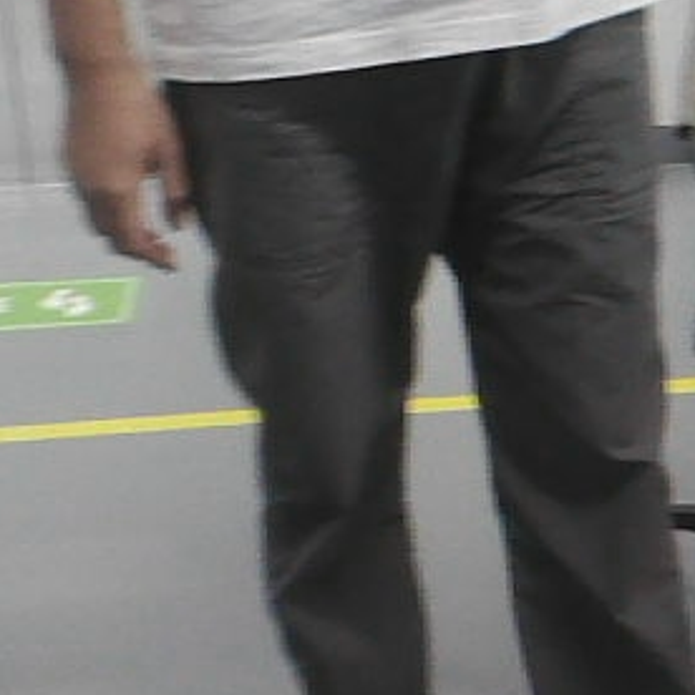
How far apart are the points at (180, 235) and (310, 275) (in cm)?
9.7
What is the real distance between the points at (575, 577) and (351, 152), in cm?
41.1
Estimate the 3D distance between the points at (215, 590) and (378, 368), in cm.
80.9
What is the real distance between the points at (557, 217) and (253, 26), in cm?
25.5
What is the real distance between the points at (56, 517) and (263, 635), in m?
0.461
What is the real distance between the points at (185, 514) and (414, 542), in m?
0.802
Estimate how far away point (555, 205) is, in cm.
90.1
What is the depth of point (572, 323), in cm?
93.4
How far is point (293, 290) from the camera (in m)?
0.900
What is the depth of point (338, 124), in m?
0.849
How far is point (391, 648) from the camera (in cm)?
111.4
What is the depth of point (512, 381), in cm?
100.2
